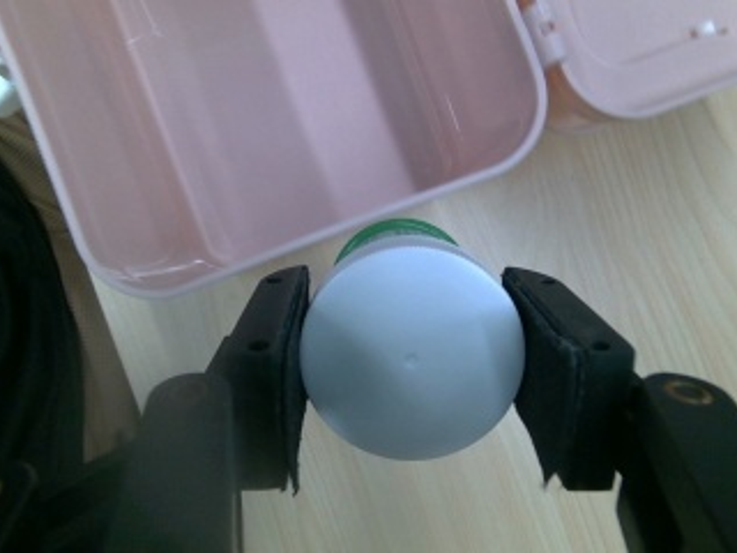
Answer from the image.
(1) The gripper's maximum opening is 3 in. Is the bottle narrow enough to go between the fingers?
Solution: yes
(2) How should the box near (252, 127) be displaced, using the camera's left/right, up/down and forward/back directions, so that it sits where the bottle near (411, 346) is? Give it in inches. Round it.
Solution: right: 3, then down: 4, then back: 8
